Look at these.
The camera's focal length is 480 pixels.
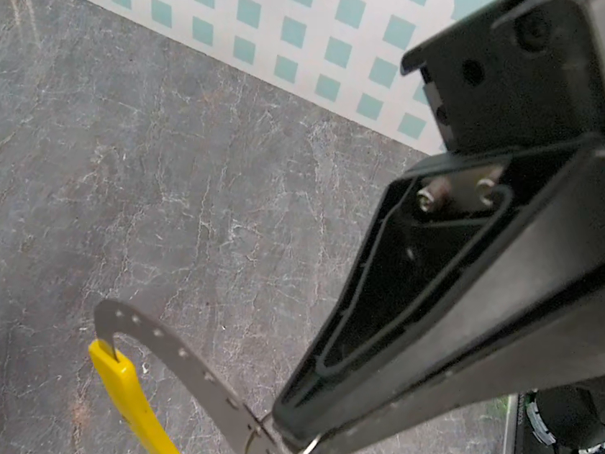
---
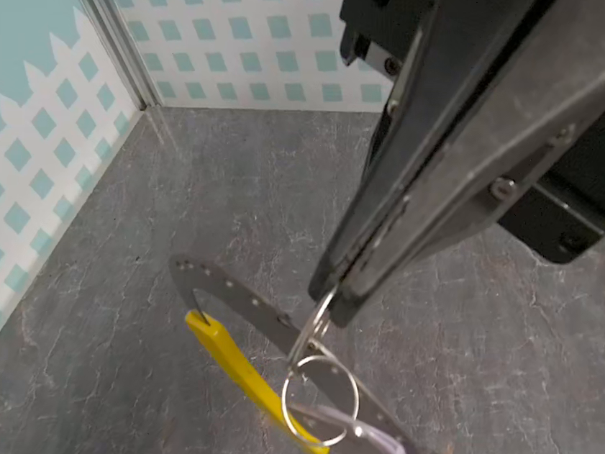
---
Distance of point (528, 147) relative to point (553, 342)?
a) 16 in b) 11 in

a

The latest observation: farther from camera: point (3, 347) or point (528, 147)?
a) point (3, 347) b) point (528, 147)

a

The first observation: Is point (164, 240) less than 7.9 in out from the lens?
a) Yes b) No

b

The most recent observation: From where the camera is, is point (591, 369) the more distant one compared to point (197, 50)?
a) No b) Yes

a

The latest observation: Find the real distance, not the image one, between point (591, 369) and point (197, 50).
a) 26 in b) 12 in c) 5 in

a

